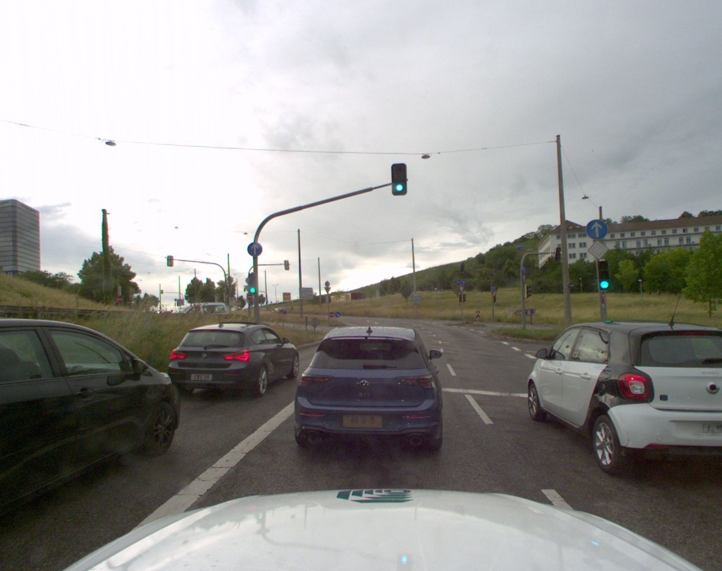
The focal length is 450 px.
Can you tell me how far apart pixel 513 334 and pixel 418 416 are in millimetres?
22658

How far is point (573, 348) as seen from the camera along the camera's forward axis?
18.2ft

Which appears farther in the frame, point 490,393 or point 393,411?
point 490,393

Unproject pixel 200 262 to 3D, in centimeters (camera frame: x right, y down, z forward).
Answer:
(-1472, -197, 4216)

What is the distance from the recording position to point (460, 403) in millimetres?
8049

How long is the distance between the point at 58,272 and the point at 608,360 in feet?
260

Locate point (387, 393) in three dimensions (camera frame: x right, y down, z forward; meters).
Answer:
(0.30, 1.16, 4.85)

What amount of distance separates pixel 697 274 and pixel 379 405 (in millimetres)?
43605

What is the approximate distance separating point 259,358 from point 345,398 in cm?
415

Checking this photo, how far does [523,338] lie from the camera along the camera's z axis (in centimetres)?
2444

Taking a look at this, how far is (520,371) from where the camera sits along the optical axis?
42.2ft

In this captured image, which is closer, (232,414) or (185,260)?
(232,414)

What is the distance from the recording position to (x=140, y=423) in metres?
4.76

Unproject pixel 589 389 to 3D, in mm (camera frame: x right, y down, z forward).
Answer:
(2505, 1121, 4832)

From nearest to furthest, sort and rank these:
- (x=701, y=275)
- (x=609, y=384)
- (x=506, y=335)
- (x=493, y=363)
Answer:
(x=609, y=384)
(x=493, y=363)
(x=506, y=335)
(x=701, y=275)

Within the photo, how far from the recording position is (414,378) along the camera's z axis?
4.86 meters

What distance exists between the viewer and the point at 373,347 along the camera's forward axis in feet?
16.5

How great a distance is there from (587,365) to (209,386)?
632 centimetres

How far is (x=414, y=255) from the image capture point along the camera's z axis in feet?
224

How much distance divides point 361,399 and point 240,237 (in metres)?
14.6

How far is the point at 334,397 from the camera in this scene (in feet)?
16.0

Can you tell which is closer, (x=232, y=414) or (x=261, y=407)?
(x=232, y=414)

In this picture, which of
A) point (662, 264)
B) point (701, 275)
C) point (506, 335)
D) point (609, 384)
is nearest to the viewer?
point (609, 384)
